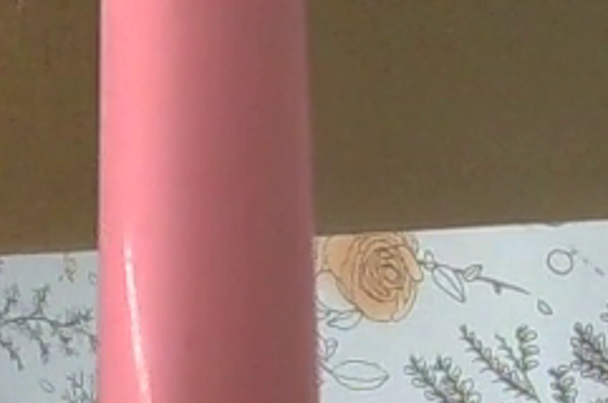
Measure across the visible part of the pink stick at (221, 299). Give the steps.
True span ≈ 1.2 cm
Endpoints: (102, 299), (311, 299)
Span in pixels = 311 - 102 = 209 px
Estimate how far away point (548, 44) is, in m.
0.164
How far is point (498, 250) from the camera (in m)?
0.243
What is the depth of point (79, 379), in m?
0.403
